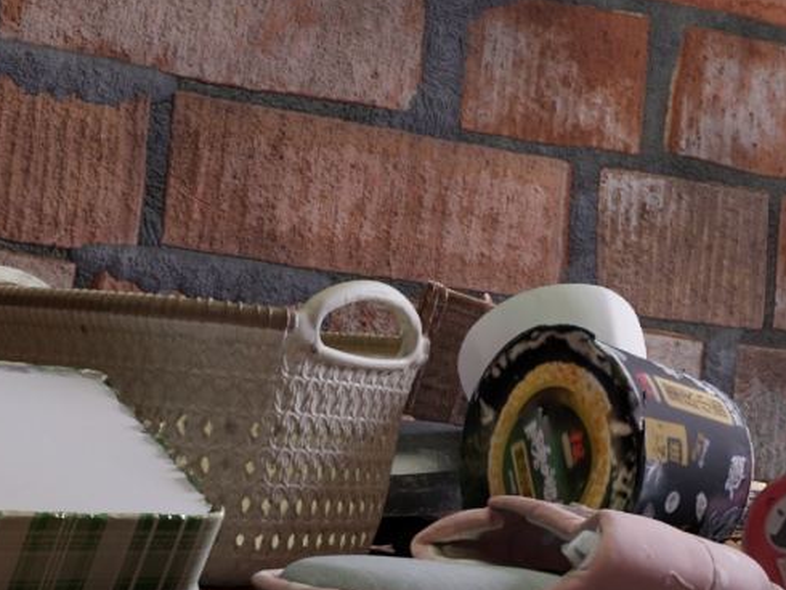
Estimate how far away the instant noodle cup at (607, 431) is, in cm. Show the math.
Edges: (465, 409), (753, 448)
Physical span ≈ 15.5 cm
Span in pixels = √((753 - 465)² + (448 - 409)²) = 291 px
Focal length ≈ 1470 px
Distance from the camera = focal length · physical span / span in pixels = 1470 · 15.5 / 291 = 78.3 cm
